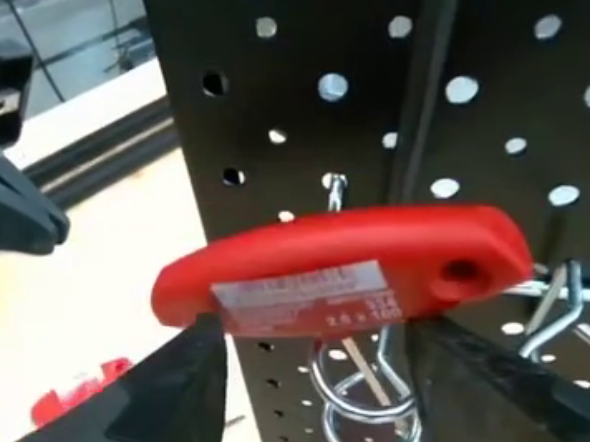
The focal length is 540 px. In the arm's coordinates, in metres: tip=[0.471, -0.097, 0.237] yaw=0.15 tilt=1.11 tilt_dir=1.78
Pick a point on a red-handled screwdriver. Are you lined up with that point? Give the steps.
Red-handled screwdriver: pixel (345, 280)
Where the gripper would land, going straight down: (323, 332)
Gap right in the image ≈ 0.004 m
Gap up in the image ≈ -0.003 m
Image right, in the arm's axes = (cos(yaw), sin(yaw)) = (cos(0.15), sin(0.15)) = (0.989, 0.149)
Image up, in the arm's axes = (-sin(yaw), cos(yaw)) = (-0.149, 0.989)
Move = gap right * image right + gap up * image up = 0.004 * (0.989, 0.149) + (-0.003) * (-0.149, 0.989) = (0.004, -0.002) m
New position = tip + move = (0.471, -0.097) + (0.004, -0.002) = (0.475, -0.099) m
Distance to move = sqrt(0.004^2 + (-0.002)^2) = 0.004 m
Lined up (within 0.02 m)? 0.004 < 0.02, so yes
